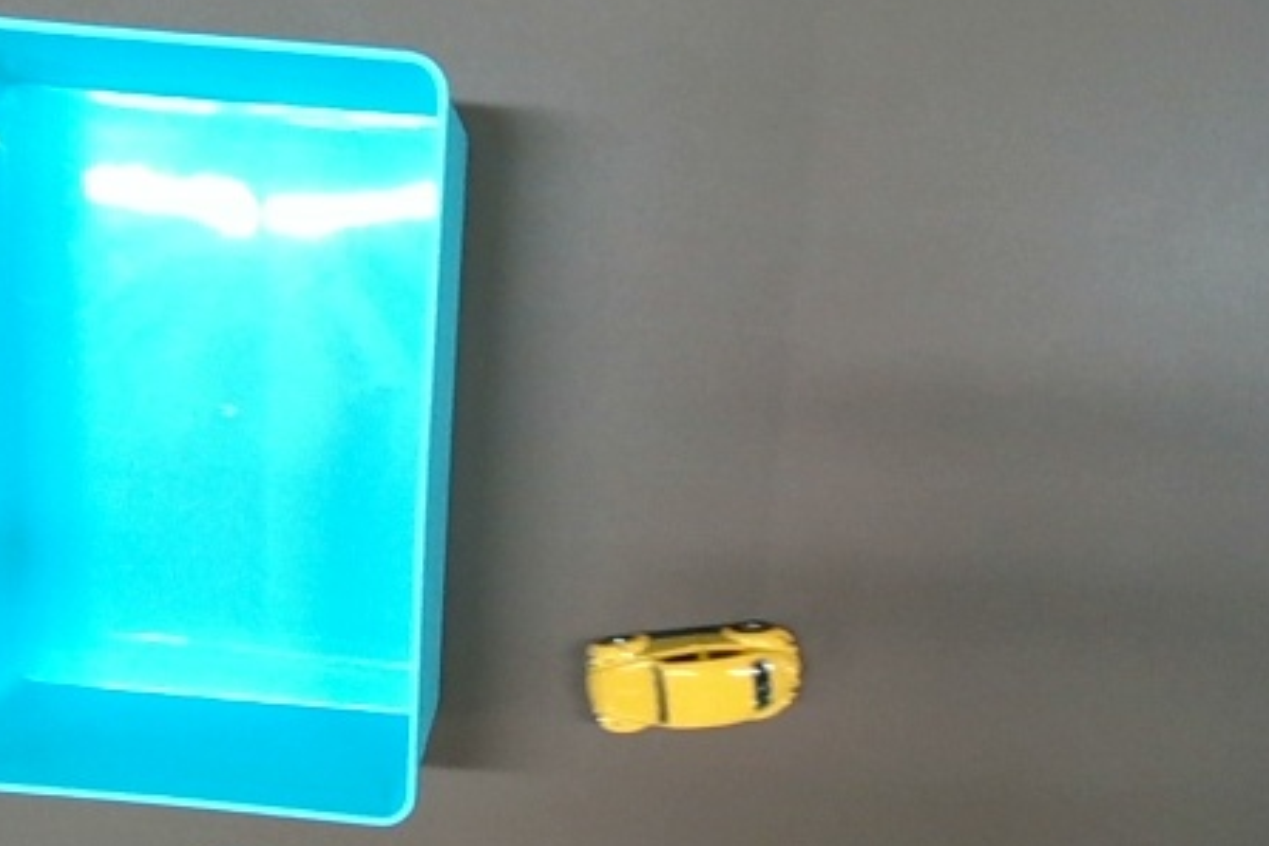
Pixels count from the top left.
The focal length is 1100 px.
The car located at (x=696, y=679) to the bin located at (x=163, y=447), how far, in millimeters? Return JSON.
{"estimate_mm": 291}
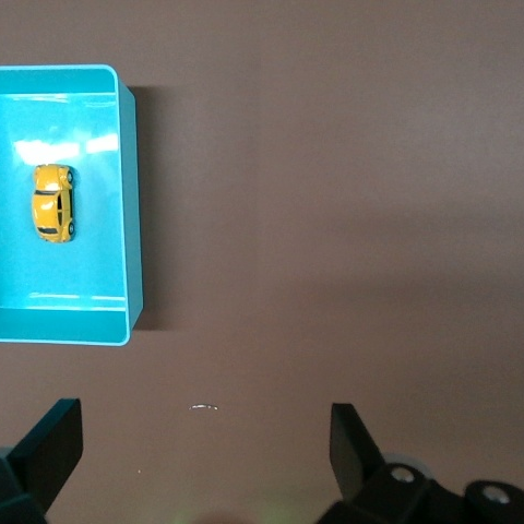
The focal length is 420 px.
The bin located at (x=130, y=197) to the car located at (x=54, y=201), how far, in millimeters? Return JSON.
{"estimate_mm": 108}
